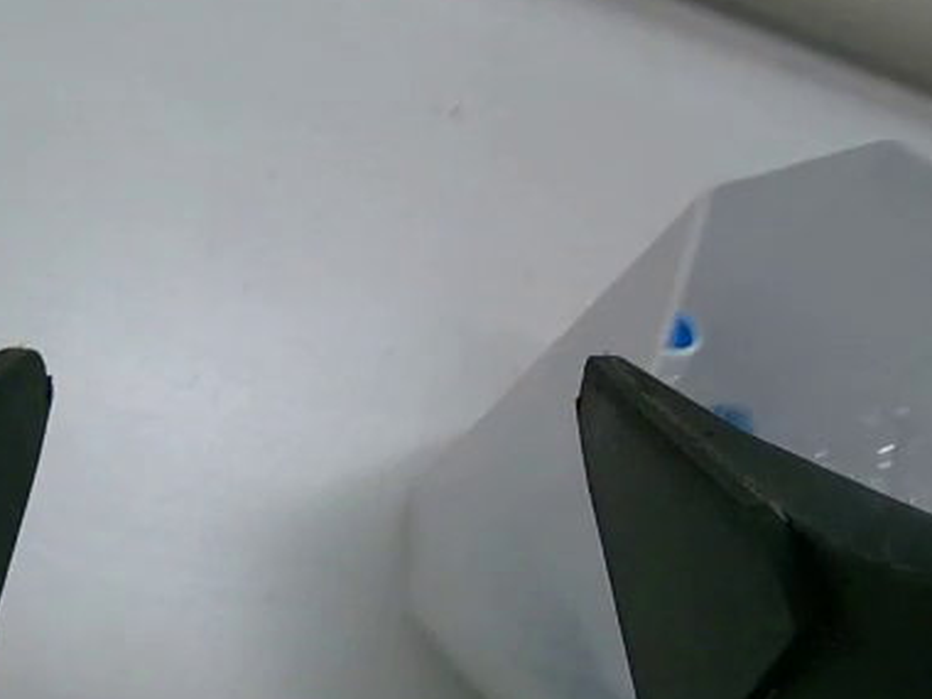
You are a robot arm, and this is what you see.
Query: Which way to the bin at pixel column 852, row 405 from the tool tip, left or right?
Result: right
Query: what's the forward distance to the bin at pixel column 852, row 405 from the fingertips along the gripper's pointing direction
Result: ~13.1 cm
